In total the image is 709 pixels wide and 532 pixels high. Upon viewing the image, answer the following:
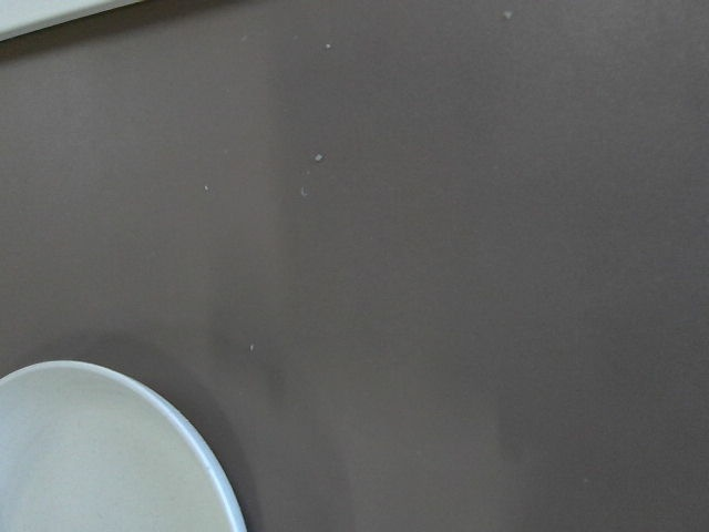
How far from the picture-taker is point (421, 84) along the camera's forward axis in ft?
0.722

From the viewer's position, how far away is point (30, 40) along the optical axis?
11.81 inches

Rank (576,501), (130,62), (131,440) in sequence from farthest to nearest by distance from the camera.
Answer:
1. (130,62)
2. (131,440)
3. (576,501)

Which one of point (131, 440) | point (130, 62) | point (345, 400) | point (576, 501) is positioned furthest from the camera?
point (130, 62)

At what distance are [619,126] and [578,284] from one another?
0.062m

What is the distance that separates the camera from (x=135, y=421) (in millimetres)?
246

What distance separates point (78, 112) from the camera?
0.284 metres

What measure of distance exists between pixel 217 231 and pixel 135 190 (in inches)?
2.19

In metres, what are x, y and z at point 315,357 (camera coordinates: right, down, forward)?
(-0.018, 0.042, 0.229)

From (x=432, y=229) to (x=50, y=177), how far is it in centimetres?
22.0

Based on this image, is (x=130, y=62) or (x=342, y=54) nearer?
(x=342, y=54)

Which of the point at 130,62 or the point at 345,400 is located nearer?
the point at 345,400

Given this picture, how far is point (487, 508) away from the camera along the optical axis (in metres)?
0.201

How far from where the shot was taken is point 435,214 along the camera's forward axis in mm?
215

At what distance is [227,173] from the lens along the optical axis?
249mm

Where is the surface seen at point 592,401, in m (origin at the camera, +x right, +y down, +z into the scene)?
(0.088, 0.051, 0.191)

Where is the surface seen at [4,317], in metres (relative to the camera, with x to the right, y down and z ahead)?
(-0.201, 0.031, 0.293)

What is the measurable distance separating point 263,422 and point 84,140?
0.183 metres

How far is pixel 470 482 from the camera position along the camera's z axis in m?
0.204

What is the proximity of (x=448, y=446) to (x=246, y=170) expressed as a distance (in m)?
0.154

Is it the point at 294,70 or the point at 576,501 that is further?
the point at 294,70

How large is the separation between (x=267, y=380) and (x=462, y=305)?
96 mm

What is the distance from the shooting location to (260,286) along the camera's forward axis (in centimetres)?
24.0
